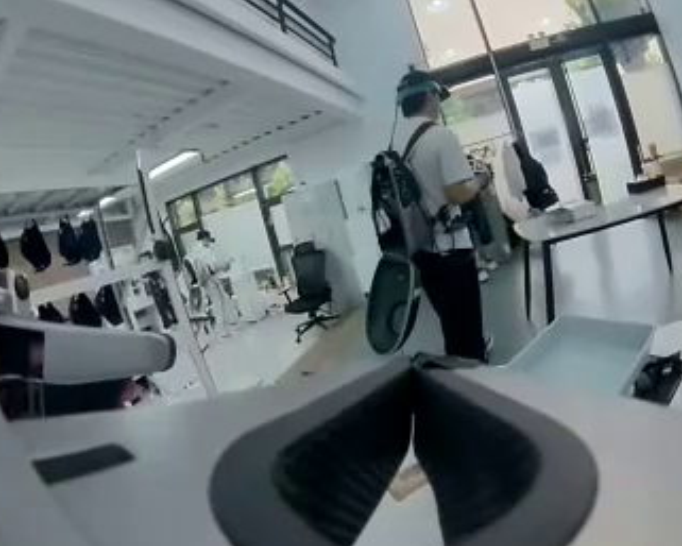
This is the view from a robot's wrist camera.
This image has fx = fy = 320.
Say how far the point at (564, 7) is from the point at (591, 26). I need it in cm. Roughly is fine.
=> About 51 cm apart.
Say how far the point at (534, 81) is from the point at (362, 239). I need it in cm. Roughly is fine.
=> About 336 cm apart.
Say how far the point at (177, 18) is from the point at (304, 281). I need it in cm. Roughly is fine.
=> About 366 cm apart.
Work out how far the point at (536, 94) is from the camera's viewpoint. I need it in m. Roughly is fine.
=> That's 3.40 m.
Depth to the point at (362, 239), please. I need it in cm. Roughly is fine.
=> About 454 cm.
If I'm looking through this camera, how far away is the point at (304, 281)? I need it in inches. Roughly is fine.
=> Close to 190 in.
